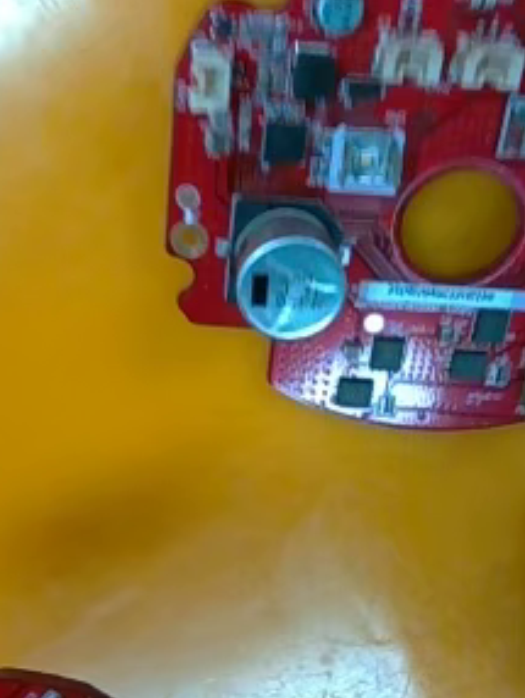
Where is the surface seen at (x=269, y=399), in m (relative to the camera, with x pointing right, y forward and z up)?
(0.001, 0.170, -0.009)

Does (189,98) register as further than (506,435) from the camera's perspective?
No

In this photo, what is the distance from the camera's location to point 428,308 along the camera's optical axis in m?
0.16

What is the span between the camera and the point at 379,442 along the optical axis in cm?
17.4

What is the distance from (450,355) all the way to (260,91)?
5.5 centimetres

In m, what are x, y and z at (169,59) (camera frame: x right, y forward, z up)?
(-0.015, 0.151, 0.045)

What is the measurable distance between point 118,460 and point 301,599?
44 millimetres

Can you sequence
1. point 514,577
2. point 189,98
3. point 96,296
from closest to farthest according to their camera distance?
point 189,98 < point 96,296 < point 514,577

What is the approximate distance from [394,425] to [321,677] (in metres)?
0.06

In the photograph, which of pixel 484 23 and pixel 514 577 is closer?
pixel 484 23

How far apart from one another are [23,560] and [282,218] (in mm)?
82

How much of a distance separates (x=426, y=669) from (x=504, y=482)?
0.136 ft

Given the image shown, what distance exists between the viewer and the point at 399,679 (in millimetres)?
189

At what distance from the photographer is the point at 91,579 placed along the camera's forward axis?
0.18 metres

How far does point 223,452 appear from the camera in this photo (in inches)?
6.79

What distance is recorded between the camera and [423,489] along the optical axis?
177mm

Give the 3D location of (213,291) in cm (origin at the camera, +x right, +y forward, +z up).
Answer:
(-0.8, 15.8, 0.9)

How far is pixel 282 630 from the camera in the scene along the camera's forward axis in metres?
0.18

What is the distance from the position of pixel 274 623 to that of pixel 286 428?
40mm

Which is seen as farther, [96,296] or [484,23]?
[96,296]

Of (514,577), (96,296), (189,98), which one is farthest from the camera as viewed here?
(514,577)

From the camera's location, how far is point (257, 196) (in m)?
0.15

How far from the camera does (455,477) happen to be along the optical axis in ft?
0.58
